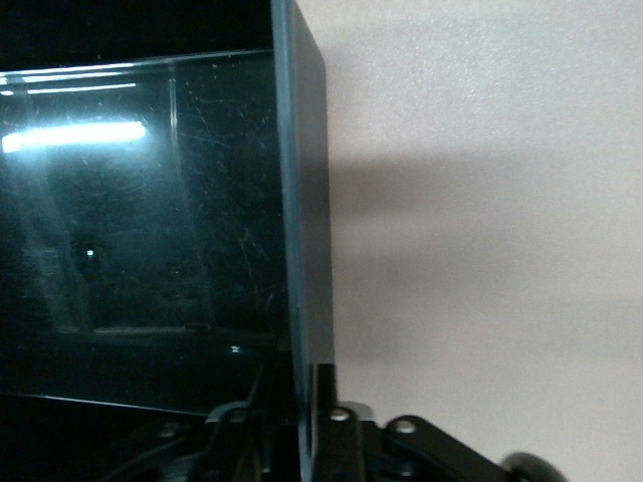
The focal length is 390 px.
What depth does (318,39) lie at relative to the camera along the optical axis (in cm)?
19.5

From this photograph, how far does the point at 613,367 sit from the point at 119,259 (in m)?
0.289

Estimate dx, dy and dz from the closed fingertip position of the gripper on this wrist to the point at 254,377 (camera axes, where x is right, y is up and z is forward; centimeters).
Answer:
(-3.2, -2.3, 7.5)

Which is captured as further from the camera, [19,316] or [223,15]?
[19,316]

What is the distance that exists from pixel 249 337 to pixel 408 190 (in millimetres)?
126

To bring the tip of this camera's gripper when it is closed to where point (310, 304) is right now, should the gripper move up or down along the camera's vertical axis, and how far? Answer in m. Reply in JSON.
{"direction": "up", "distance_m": 0.039}

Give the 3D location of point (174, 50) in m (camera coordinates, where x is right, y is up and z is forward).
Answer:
(-0.072, 0.092, 0.184)

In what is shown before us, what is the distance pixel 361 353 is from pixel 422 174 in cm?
11.4

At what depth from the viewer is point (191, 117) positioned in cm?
20.2

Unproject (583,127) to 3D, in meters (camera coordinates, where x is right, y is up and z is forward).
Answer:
(0.123, 0.055, 0.183)

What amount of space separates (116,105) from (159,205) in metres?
0.057

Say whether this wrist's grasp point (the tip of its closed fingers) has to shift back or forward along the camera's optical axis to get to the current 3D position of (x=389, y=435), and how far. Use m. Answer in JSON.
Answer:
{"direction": "back", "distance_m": 0.057}

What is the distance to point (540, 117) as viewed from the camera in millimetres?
185

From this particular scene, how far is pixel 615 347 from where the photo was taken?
20.8 cm

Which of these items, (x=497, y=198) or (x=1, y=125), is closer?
(x=497, y=198)

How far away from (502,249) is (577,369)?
0.271 ft

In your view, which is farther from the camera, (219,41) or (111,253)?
(111,253)

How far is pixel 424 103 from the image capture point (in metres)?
0.194

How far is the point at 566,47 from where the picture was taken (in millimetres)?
176

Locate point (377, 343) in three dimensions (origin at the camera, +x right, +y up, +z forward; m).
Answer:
(0.032, -0.061, 0.235)

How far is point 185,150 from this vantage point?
8.17 inches

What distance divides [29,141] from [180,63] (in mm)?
105

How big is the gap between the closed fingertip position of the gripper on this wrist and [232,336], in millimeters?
83

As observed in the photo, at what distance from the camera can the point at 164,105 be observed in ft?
0.665

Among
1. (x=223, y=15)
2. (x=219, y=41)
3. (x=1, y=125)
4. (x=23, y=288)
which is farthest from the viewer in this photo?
(x=23, y=288)

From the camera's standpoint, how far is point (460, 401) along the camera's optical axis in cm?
23.5

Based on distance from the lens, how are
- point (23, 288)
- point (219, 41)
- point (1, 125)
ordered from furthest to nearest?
point (23, 288) > point (1, 125) > point (219, 41)
